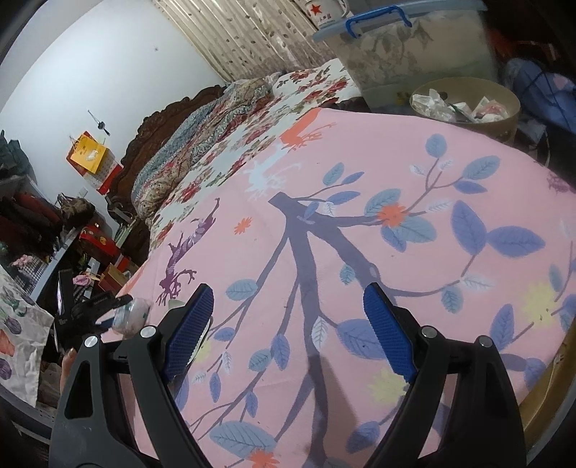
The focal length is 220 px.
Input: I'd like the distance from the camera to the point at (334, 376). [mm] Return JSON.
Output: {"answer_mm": 125}
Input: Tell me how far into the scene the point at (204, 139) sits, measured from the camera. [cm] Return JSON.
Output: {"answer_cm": 137.3}
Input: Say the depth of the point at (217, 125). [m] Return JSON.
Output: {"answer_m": 1.390}
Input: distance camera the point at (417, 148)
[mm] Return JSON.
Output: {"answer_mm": 212}
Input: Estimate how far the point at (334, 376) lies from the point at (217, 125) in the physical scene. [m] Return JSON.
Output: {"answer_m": 1.612}
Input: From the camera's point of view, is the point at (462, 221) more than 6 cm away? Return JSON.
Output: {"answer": true}
